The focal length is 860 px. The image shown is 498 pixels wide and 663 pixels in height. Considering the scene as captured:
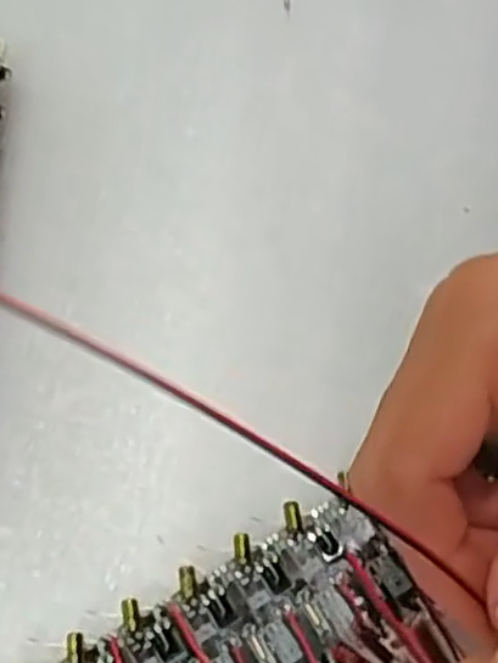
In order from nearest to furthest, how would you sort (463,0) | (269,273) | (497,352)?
(497,352)
(269,273)
(463,0)

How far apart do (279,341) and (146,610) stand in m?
0.083

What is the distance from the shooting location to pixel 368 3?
30.7cm

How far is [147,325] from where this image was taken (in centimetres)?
25.5

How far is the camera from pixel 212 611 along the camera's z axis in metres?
0.212

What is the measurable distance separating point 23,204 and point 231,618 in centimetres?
14.3

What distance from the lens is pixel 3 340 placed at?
0.253 metres

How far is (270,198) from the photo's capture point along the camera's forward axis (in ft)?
0.900

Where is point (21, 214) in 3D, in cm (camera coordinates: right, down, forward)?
(-6.9, -3.5, 27.4)

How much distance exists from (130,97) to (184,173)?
0.037 meters

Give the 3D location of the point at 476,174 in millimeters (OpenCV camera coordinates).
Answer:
(71, -48, 270)

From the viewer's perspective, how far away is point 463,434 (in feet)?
0.506

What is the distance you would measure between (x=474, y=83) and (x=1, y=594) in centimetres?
21.2

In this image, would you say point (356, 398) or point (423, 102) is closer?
point (356, 398)

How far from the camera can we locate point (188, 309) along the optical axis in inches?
10.04

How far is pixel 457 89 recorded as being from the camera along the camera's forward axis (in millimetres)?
284

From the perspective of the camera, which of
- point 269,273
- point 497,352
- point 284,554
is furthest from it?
point 269,273

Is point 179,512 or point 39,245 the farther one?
point 39,245

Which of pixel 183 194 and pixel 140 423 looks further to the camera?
pixel 183 194

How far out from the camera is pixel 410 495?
155 millimetres

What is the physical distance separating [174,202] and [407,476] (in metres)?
0.146

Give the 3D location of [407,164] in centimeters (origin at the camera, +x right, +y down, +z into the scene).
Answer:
(5.0, -5.2, 27.6)

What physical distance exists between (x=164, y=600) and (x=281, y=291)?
95 mm
